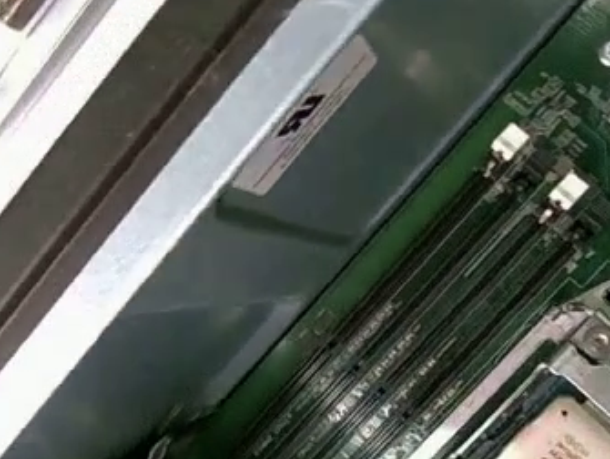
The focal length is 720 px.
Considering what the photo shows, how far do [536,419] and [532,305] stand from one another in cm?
3.2

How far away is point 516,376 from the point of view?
0.664ft

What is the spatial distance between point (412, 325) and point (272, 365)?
4.7 centimetres

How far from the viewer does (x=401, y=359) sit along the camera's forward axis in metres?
0.21

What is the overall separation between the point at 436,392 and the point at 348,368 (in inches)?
1.07

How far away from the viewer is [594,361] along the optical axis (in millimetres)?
193

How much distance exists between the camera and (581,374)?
194mm

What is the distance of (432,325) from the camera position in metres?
0.21

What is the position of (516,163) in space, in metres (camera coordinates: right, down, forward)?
(0.059, -0.019, 0.205)

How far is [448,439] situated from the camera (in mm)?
207

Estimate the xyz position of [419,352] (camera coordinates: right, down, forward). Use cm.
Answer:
(3.4, 3.6, 21.2)

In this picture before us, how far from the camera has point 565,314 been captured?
0.653 ft

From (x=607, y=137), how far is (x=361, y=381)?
0.323 feet

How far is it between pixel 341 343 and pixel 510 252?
0.06 m

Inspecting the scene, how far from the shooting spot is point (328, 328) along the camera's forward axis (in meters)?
0.22

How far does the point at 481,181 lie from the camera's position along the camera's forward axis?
20.8 cm

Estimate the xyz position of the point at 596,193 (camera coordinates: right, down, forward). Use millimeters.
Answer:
(80, -10, 198)

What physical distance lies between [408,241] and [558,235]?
0.138 feet
